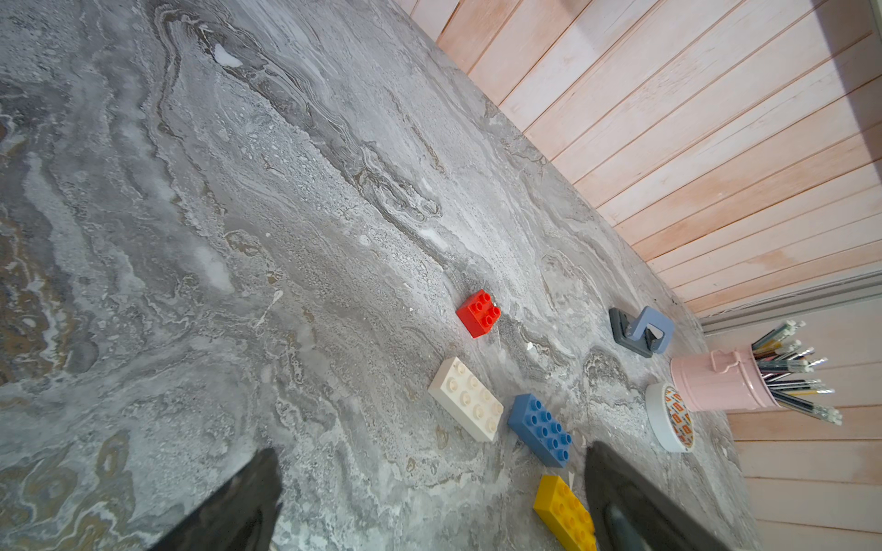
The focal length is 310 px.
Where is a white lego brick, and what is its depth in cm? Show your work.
Location: (457, 391)
Edges: (438, 370), (497, 429)
Apparent span = sqrt((497 - 438)**2 + (429 - 370)**2) = 83 px
Actual span ~ 6.7 cm
Depth = focal length * actual span / apparent span = 310 * 6.7 / 83 = 25.0 cm
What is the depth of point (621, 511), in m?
0.077
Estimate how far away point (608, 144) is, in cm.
53.8
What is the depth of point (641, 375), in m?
0.485
